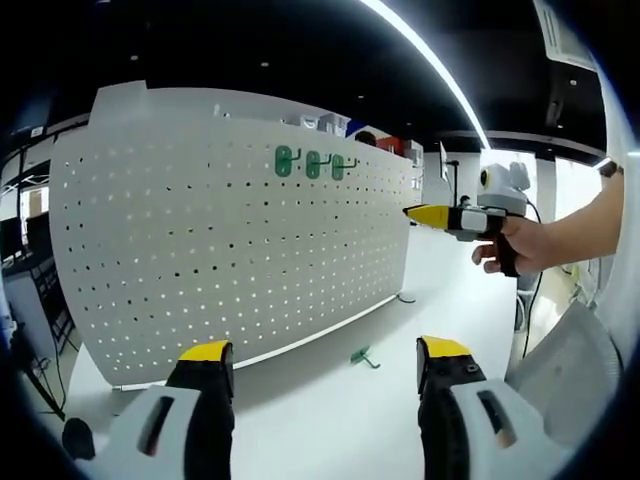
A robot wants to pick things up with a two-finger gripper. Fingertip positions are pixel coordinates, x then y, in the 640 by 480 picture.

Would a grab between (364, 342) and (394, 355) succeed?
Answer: No

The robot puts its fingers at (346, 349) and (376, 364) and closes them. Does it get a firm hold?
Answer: Yes

